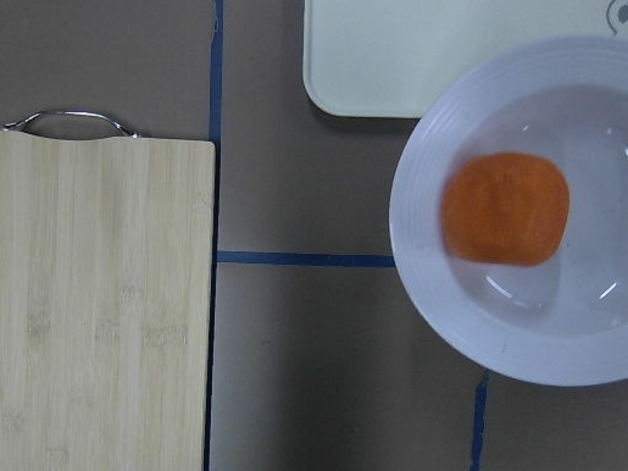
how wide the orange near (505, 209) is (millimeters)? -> 99 mm
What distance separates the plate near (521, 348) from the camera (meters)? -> 0.443 m
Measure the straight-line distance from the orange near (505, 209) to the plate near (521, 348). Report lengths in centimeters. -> 11.1 cm
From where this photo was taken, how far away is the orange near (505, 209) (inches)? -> 16.4 in
